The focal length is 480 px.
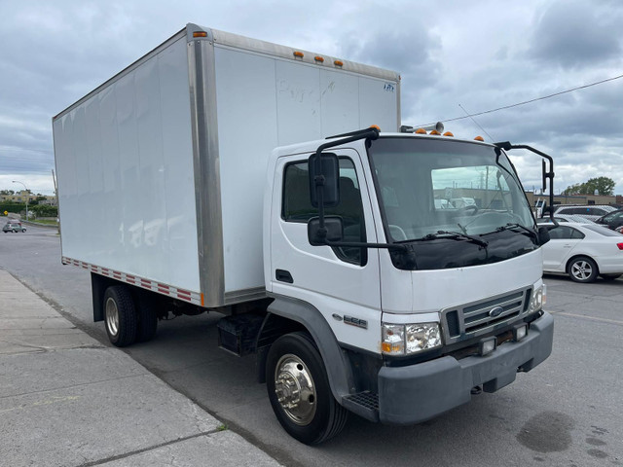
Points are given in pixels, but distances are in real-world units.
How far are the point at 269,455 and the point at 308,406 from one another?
46cm

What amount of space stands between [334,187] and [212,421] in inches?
97.0

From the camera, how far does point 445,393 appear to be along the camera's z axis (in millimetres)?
3064

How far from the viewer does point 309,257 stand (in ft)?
12.2

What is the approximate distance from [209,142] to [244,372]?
2.78 metres

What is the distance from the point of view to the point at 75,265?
308 inches

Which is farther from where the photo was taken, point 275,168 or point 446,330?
point 275,168

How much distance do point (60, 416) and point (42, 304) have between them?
6646mm

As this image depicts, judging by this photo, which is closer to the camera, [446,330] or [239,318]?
[446,330]

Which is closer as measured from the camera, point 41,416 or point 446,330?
point 446,330

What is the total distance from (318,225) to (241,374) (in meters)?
2.93

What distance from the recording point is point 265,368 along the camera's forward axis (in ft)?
14.0

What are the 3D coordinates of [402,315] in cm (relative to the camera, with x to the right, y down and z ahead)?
(58, 52, 304)

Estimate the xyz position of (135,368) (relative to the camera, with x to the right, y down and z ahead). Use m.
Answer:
(-2.08, 1.59, 5.68)

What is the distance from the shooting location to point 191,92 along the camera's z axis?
419 centimetres

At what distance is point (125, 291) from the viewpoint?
644 cm

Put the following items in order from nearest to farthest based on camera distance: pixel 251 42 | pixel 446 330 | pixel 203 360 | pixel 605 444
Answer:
1. pixel 446 330
2. pixel 605 444
3. pixel 251 42
4. pixel 203 360

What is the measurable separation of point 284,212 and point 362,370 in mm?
1416

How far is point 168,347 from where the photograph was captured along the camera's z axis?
6598mm

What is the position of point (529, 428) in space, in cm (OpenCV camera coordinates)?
(183, 164, 404)

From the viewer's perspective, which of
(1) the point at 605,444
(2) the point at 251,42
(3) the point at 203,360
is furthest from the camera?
(3) the point at 203,360

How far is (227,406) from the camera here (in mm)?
4609

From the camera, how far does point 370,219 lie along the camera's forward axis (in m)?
3.22
